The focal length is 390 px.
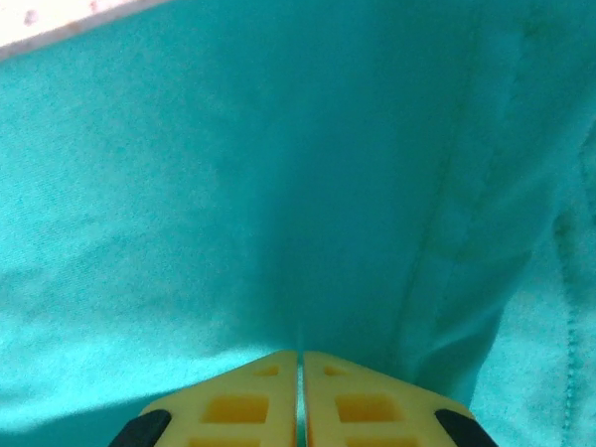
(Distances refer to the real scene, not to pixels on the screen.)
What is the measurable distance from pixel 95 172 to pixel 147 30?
33 mm

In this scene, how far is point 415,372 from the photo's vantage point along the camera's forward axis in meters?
0.091

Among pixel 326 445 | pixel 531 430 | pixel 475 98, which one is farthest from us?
pixel 531 430

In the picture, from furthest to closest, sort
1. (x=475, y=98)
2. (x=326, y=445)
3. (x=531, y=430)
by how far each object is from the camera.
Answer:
1. (x=531, y=430)
2. (x=475, y=98)
3. (x=326, y=445)

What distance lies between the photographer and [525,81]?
78 mm

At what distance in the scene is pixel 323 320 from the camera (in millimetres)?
91

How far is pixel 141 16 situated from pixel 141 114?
0.76 inches

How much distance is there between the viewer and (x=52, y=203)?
90mm

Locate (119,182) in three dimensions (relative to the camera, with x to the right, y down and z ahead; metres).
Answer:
(-0.040, -0.009, 0.087)

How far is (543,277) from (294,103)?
66 mm

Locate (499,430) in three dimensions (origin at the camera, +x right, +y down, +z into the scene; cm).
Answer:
(5.1, 5.2, 9.7)

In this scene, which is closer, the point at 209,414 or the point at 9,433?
the point at 209,414

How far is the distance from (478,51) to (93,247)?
0.095m

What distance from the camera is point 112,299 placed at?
3.73 inches

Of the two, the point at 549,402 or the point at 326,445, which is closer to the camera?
the point at 326,445

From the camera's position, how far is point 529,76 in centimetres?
7.7

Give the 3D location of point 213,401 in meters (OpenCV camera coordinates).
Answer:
(-0.015, 0.032, 0.068)

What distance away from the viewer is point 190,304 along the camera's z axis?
9.5cm

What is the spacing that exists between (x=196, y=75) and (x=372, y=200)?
0.045 meters

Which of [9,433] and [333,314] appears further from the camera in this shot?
[9,433]

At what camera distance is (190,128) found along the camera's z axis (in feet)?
0.269

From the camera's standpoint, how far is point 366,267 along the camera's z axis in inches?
3.44

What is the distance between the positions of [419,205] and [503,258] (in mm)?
22
